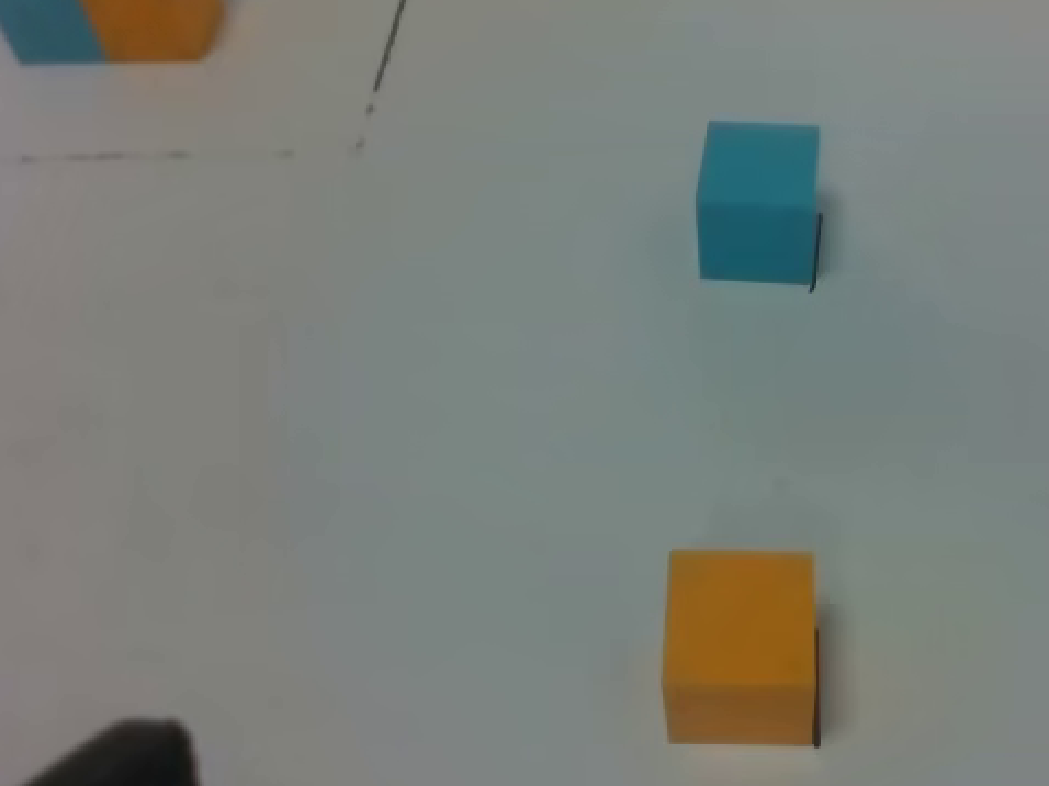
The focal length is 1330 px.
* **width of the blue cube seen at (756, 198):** 4.2cm
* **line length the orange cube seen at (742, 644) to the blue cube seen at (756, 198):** 17.4cm
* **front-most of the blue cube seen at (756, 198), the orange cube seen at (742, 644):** the orange cube
